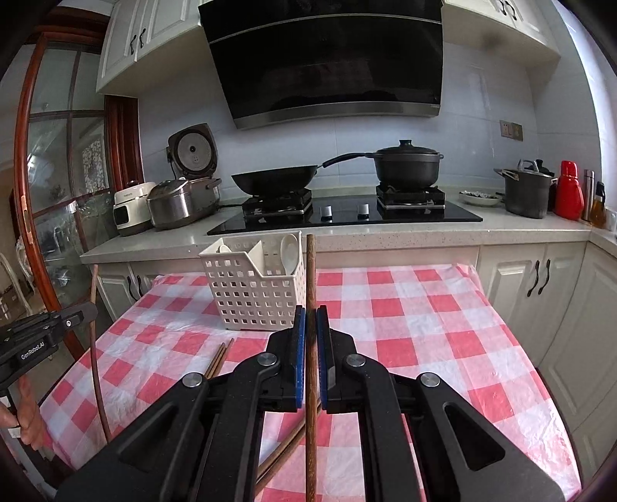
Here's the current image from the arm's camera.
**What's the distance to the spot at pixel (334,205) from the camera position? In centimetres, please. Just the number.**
83

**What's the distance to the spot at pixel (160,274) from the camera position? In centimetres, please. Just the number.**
69

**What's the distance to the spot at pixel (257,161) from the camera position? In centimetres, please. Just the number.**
109

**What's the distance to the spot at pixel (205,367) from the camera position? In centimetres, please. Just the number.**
31

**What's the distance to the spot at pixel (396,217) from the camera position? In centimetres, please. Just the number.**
62

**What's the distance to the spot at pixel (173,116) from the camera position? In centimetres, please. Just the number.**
102

